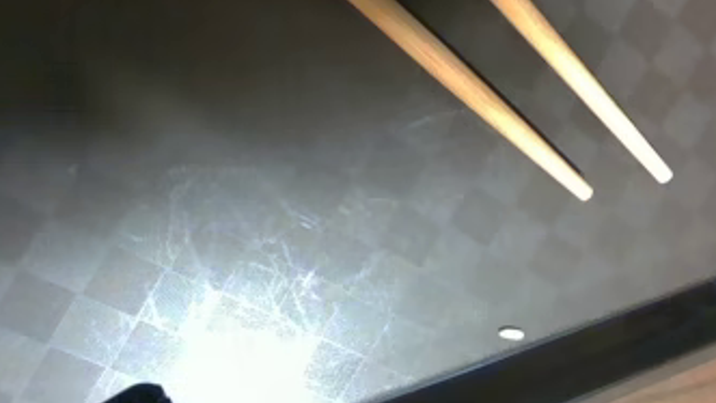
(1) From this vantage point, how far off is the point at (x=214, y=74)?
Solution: around 14.9 cm
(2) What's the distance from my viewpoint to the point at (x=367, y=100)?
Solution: around 15.6 cm
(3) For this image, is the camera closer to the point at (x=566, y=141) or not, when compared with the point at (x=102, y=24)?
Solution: no
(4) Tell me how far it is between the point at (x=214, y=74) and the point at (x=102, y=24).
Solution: around 2.2 cm
